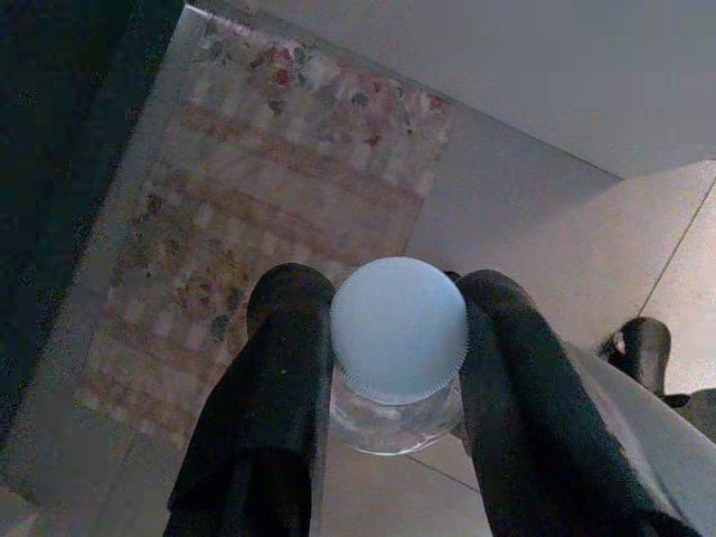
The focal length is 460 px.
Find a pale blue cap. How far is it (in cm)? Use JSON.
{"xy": [398, 330], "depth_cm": 8.7}
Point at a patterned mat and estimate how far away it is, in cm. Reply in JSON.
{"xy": [257, 225], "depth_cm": 70.3}
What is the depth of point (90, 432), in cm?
74.2
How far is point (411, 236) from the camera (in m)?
0.687
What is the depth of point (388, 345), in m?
0.087
